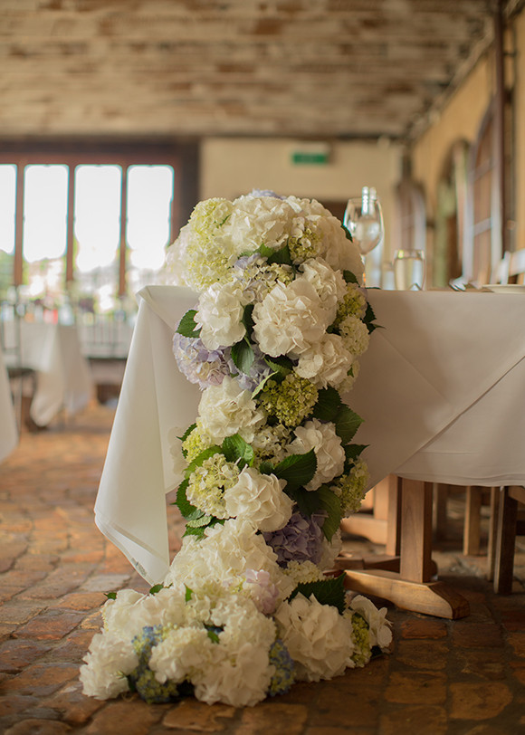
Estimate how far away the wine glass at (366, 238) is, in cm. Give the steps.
Edges: (363, 186), (371, 286)
Real size: about 27.3 cm
Size in the image = sqrt((371 - 363)^2 + (286 - 186)^2) = 100 px
Focal length: about 750 px
Distance from the camera = focal length * real size / size in the image = 750 * 27.3 / 100 = 204.8 cm
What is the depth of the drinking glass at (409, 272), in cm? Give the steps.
Edges: (409, 249), (409, 290)
Real size: about 11.0 cm
Size in the image = 290 - 249 = 41 px
Distance from the camera = focal length * real size / size in the image = 750 * 11.0 / 41 = 201.2 cm
